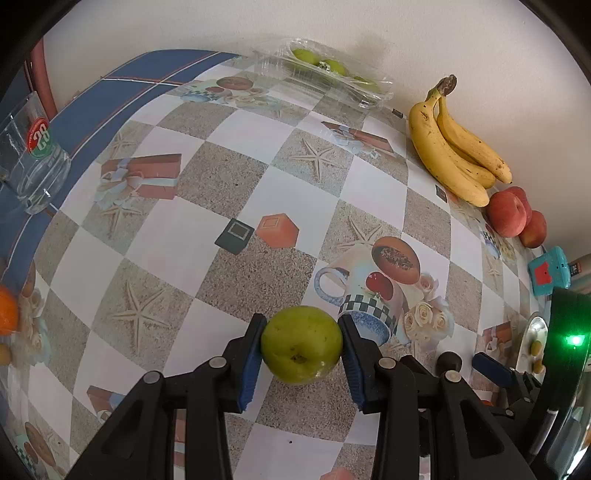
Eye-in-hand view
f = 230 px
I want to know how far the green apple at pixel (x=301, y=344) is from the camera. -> 0.089 meters
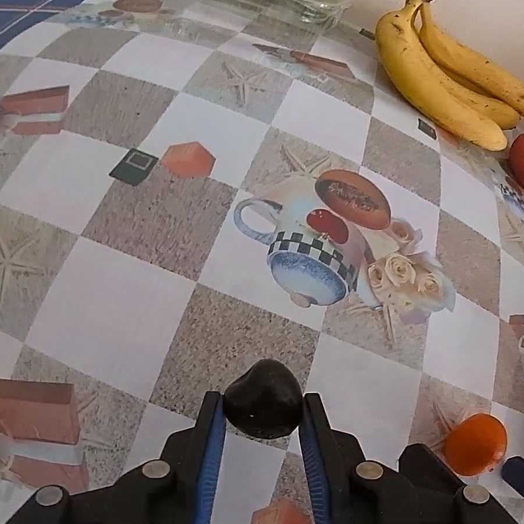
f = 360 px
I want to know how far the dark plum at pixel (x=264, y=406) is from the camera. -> 0.107 meters
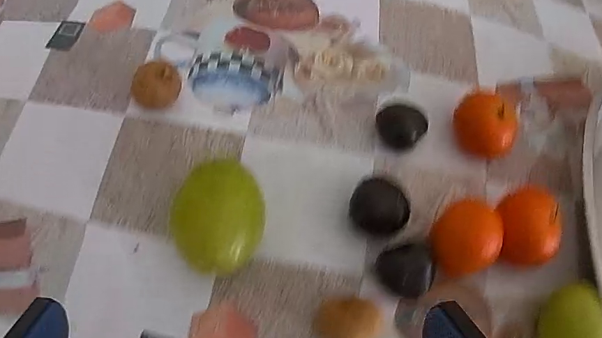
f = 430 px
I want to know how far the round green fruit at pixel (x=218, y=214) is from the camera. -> 0.165 meters
